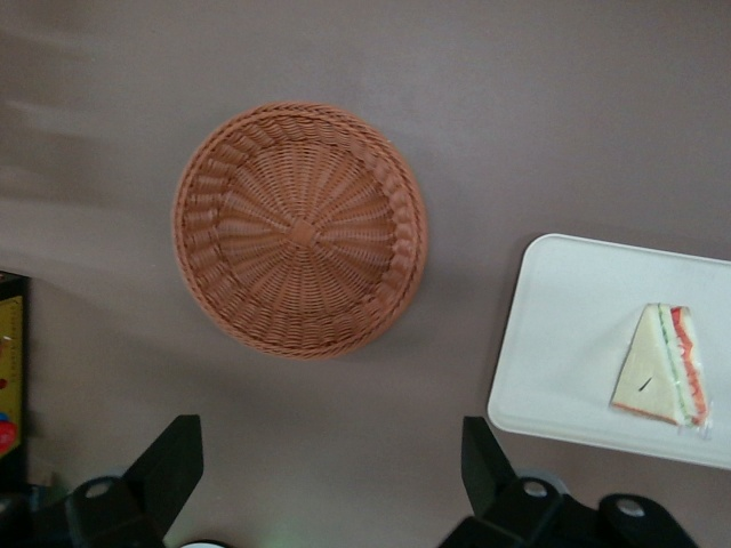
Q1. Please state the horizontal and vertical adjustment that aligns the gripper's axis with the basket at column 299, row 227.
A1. 0.069 m to the left, 0.052 m up

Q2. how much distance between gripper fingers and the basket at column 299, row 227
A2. about 0.398 m

